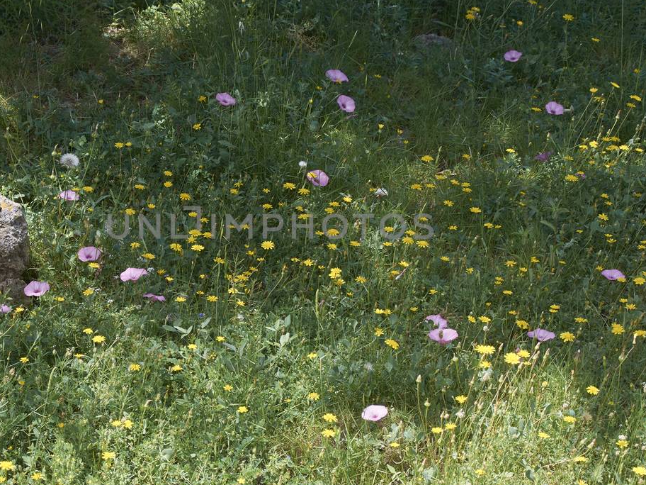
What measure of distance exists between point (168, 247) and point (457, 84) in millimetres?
2139

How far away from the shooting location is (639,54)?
567 cm

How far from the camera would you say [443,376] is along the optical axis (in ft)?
10.9

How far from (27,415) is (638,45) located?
4.37m

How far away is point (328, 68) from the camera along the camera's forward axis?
515 centimetres

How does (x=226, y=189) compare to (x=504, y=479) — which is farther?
(x=226, y=189)

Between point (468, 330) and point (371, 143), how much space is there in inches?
54.4

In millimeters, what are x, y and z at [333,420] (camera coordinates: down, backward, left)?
(545, -2952, -30)

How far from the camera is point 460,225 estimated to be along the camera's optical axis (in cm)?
435

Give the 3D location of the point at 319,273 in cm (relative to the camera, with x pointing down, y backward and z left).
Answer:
(13, -395, 1)

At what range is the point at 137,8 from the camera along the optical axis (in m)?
5.61

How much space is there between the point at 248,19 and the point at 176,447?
293cm

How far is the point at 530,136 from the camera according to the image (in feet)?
16.2

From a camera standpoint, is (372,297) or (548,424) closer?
(548,424)

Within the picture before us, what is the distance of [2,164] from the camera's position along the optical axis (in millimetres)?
4291

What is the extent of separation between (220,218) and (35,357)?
113cm

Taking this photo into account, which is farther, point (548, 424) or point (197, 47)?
point (197, 47)

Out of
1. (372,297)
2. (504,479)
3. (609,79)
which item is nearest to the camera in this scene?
(504,479)

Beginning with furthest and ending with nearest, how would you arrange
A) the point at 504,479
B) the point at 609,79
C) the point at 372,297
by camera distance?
the point at 609,79 > the point at 372,297 > the point at 504,479

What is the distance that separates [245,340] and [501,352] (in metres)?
0.95

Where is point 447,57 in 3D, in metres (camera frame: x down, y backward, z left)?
(-1.05, -5.49, -0.71)

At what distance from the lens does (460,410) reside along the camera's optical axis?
126 inches

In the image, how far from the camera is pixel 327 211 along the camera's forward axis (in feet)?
13.7
